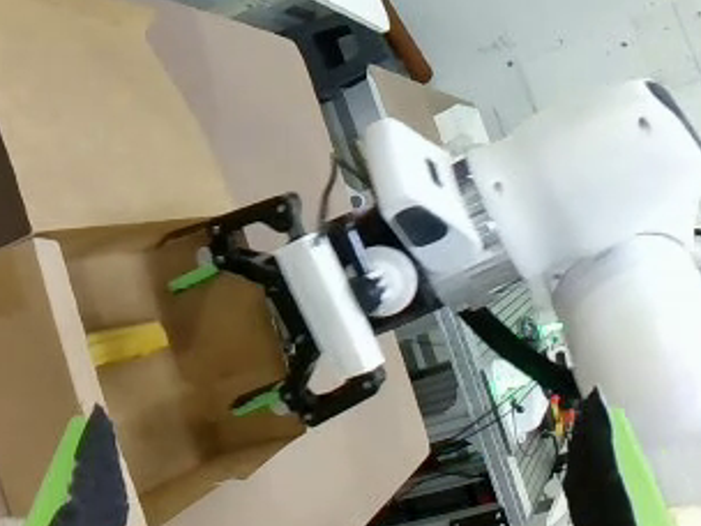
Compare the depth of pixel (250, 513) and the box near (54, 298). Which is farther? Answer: Pixel (250, 513).
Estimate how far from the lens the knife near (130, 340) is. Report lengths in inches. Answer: 23.7 in.
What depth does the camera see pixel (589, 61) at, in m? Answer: 3.236 m.
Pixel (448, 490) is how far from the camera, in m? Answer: 2.215 m.
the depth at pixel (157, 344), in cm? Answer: 63.3 cm.
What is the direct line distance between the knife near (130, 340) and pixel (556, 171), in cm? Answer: 33.3 cm.
